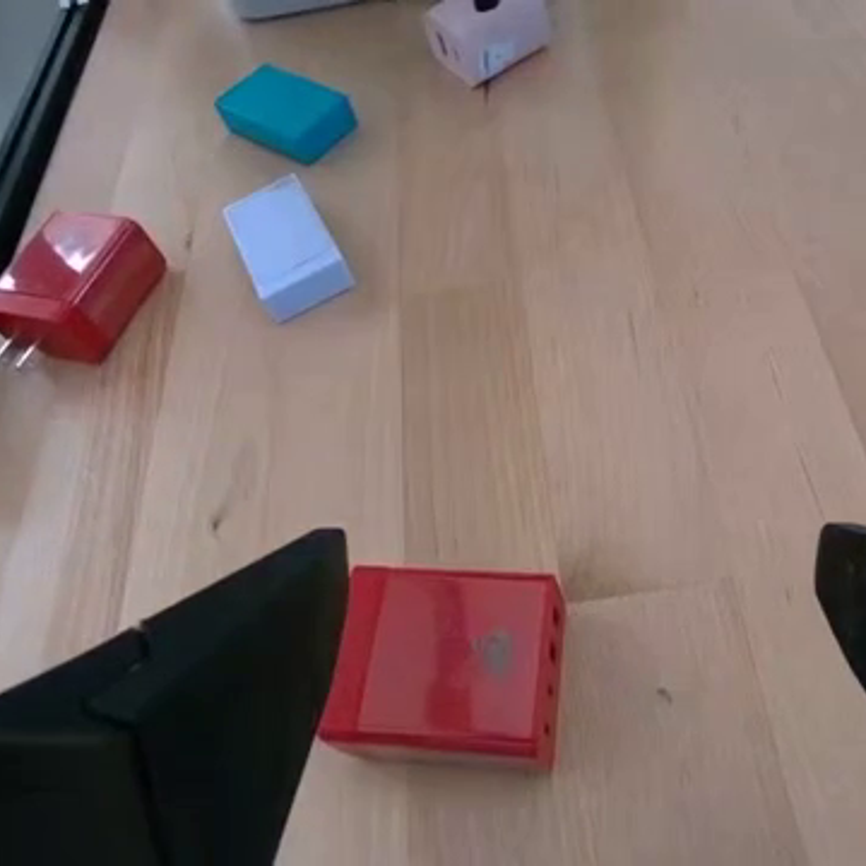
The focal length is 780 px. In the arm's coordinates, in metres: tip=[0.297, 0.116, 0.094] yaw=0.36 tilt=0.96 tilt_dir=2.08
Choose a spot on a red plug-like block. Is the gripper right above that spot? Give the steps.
Red plug-like block: at (443, 694)
Going straight down, the gripper lands at: (652, 738)
Offset right in the picture ≈ -0.047 m
Offset up in the picture ≈ 0.007 m
Picture right, in the arm's axes = (cos(yaw), sin(yaw)) = (cos(0.36), sin(0.36)) = (0.936, 0.352)
Picture up, in the arm's axes = (-sin(yaw), cos(yaw)) = (-0.352, 0.936)
Move = offset right × picture right + offset up × picture up = -0.047 × (0.936, 0.352) + 0.007 × (-0.352, 0.936) = (-0.046, -0.010) m
Goal = tip + move = (0.297, 0.116) + (-0.046, -0.010) = (0.251, 0.106) m
Length of the move = √((-0.046)² + (-0.010)²) = 0.047 m
Lined up (within 0.02 m)? 0.047 ≥ 0.02, so no
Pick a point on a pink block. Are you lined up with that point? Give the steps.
Pink block: at (477, 58)
Going straight down, the gripper lands at: (652, 738)
Offset right in the picture ≈ -0.050 m
Offset up in the picture ≈ 0.290 m
Picture right, in the arm's axes = (cos(yaw), sin(yaw)) = (cos(0.36), sin(0.36)) = (0.936, 0.352)
Picture up, in the arm's axes = (-sin(yaw), cos(yaw)) = (-0.352, 0.936)
Move = offset right × picture right + offset up × picture up = -0.050 × (0.936, 0.352) + 0.290 × (-0.352, 0.936) = (-0.149, 0.254) m
Goal = tip + move = (0.297, 0.116) + (-0.149, 0.254) = (0.148, 0.370) m
Length of the move = √((-0.149)² + 0.254²) = 0.294 m
Lined up (within 0.02 m)? 0.294 ≥ 0.02, so no
